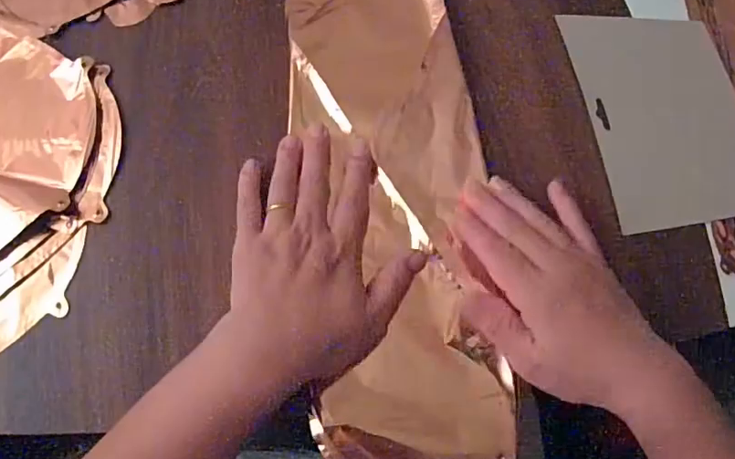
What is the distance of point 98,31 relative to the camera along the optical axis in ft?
1.29

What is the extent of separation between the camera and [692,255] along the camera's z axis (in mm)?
371

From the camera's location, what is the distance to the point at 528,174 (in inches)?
14.75

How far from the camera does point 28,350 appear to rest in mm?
319

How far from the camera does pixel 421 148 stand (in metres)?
0.37

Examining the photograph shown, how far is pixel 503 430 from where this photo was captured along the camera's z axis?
0.33m

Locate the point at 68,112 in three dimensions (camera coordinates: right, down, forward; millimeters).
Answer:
(-221, -86, 366)

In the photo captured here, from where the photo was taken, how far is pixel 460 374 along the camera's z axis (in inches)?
13.21

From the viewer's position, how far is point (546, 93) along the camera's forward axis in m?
0.40

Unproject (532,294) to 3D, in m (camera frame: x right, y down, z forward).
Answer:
(0.091, 0.036, 0.299)

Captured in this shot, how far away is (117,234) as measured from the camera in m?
0.35
